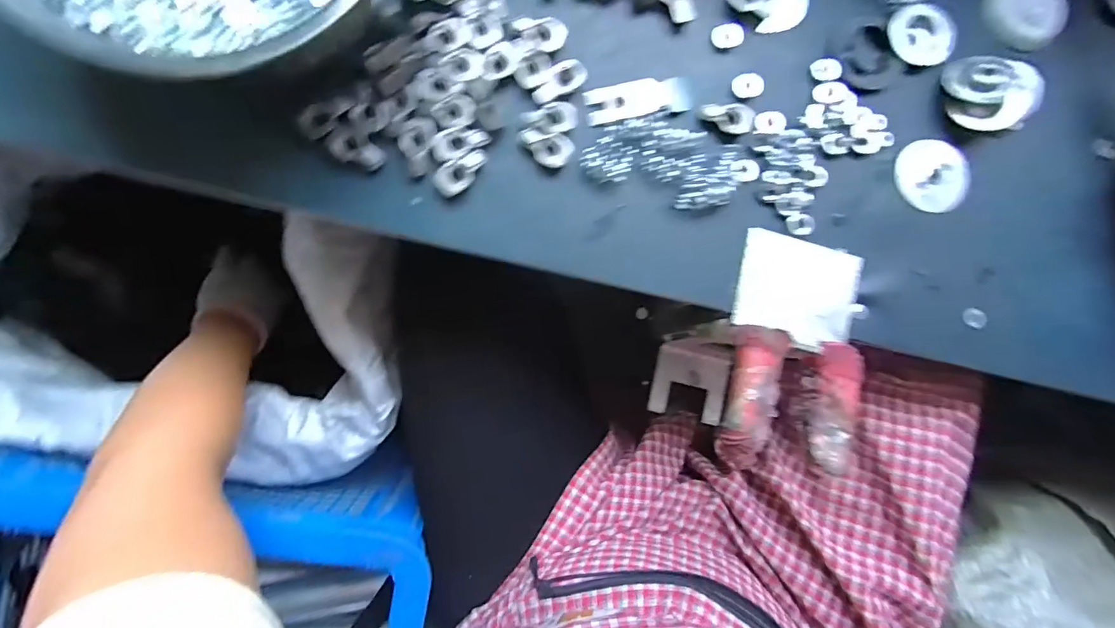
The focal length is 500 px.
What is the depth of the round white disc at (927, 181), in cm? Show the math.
Edge pixels: (893, 176), (970, 176)
Physical size ≈ 5.0 cm
Size in pixels = 970 − 893 = 77 px
Distance = focal length × physical size ÷ size in pixels = 500 × 5.0 ÷ 77 = 32.5 cm
